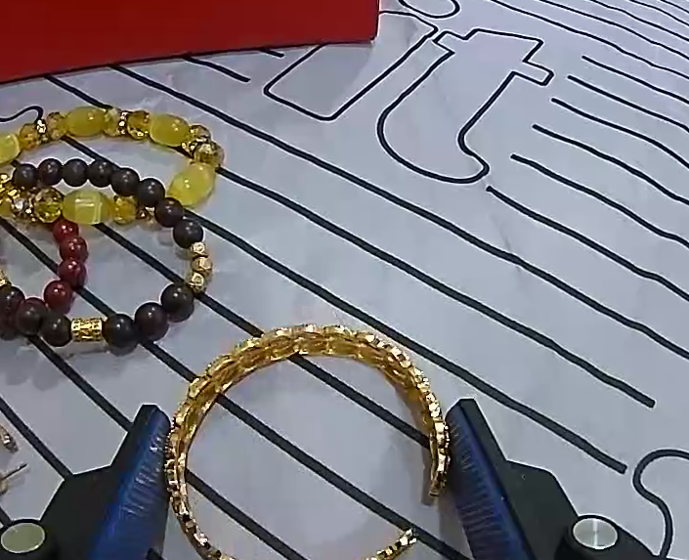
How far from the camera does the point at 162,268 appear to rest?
15.6 centimetres

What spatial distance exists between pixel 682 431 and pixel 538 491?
0.064 meters

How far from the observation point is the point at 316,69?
0.206 metres

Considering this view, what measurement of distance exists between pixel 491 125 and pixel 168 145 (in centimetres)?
10.4

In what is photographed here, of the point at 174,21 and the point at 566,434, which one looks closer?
the point at 566,434

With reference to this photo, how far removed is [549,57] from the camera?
0.708 feet

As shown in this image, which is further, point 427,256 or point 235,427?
point 427,256

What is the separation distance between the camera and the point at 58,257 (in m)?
0.158

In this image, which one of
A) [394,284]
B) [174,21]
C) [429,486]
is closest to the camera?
[429,486]

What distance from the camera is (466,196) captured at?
0.171 m

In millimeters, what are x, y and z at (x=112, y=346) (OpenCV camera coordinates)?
(-57, 17, 141)

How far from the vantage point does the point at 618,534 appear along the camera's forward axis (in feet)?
0.245

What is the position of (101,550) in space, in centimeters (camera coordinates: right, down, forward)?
(-3.3, 3.7, 7.2)

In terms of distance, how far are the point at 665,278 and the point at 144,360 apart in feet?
0.459

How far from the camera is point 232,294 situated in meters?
0.151

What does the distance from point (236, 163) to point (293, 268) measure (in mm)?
44

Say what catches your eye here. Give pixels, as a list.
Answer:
- gold chain cuff (307,462)

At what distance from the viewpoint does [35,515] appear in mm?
114
